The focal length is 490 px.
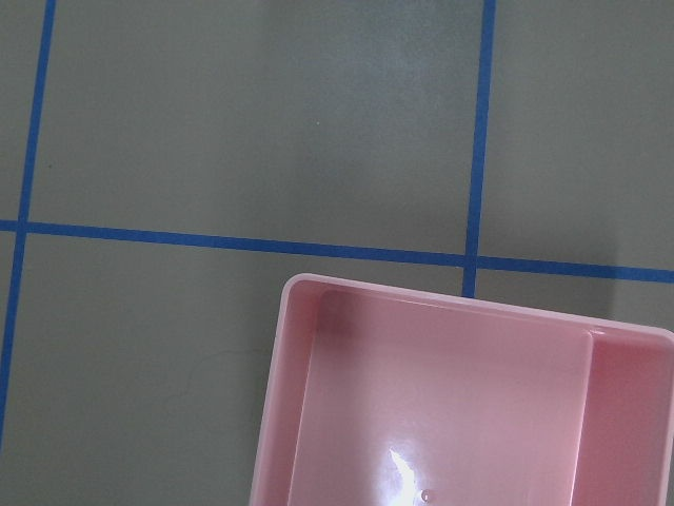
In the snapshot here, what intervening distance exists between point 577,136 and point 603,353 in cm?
17.6

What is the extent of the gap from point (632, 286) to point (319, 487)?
0.996 ft

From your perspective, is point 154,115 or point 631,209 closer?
point 631,209

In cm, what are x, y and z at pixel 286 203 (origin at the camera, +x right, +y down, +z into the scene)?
(-4.5, -4.1, 42.5)

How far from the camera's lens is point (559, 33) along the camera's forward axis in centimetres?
40.7

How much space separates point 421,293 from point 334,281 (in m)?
0.056

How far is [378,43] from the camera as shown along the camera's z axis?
1.389ft

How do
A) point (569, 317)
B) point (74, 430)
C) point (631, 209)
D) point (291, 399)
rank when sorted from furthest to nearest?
point (74, 430)
point (631, 209)
point (291, 399)
point (569, 317)

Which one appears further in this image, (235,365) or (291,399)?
(235,365)

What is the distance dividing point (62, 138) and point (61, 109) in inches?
1.10

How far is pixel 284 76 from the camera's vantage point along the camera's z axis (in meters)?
0.431

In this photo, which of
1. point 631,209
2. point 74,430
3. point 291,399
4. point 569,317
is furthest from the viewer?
point 74,430

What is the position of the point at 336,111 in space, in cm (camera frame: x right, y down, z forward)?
(-0.2, -12.2, 42.4)

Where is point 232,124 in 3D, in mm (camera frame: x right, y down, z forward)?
(-94, -113, 434)

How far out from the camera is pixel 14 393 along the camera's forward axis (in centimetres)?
44.3

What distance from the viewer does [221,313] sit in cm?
42.6

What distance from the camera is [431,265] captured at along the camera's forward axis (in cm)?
40.9

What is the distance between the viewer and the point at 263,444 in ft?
1.016

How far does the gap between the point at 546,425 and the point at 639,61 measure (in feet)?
1.006

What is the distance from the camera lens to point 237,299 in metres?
0.425

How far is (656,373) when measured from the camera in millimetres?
306

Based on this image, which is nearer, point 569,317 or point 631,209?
point 569,317

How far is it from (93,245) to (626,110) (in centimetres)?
47.4
